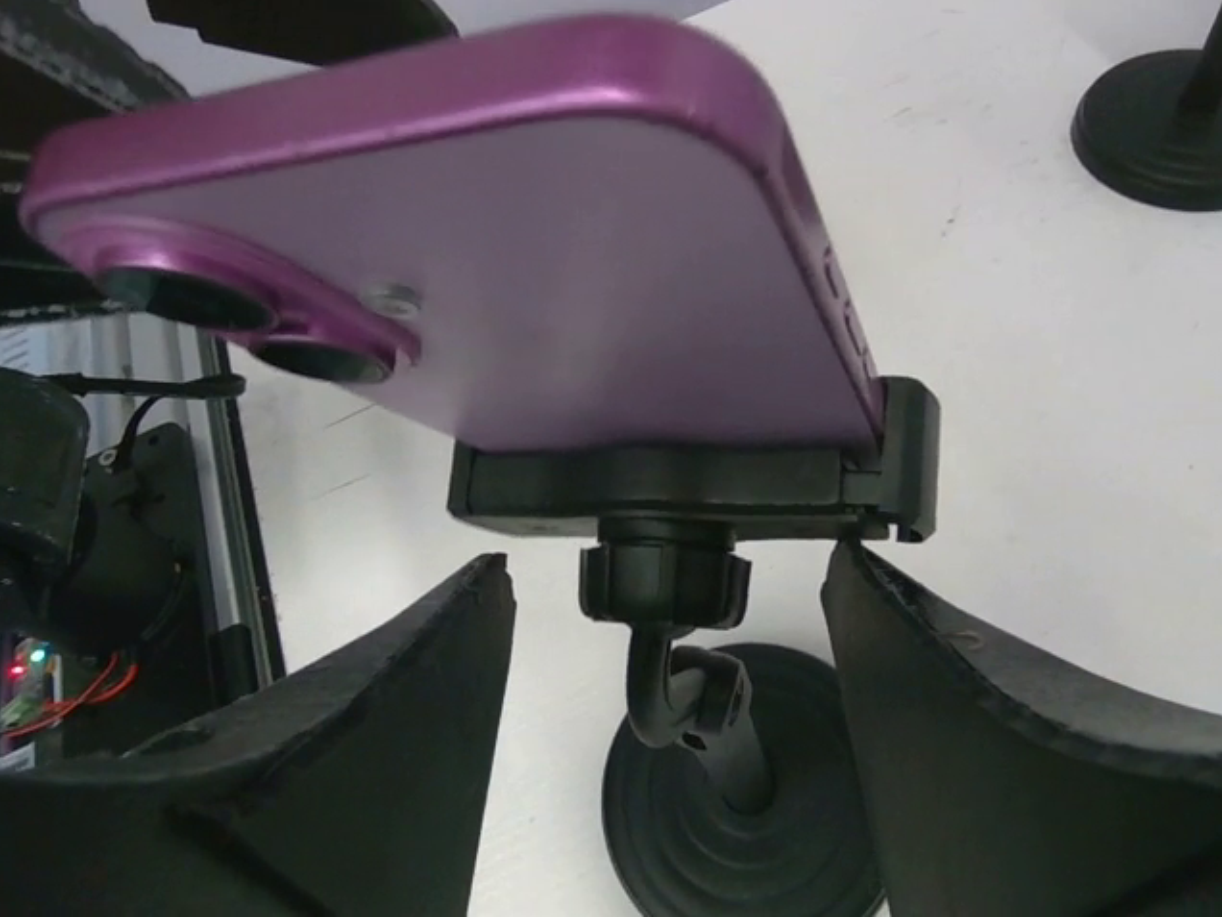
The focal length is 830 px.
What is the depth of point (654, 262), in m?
0.080
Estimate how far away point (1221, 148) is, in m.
0.414
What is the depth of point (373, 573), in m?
0.382
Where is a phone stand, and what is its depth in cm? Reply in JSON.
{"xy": [1194, 123], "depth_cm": 42.3}
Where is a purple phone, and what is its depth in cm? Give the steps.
Location: (492, 225)
Endpoints: (41, 240), (825, 231)
Span in pixels = sqrt((825 - 41)**2 + (240 - 231)**2) = 784 px
Physical span ~ 7.5 cm
Distance from the camera = focal length * physical span / span in pixels = 830 * 7.5 / 784 = 7.9 cm
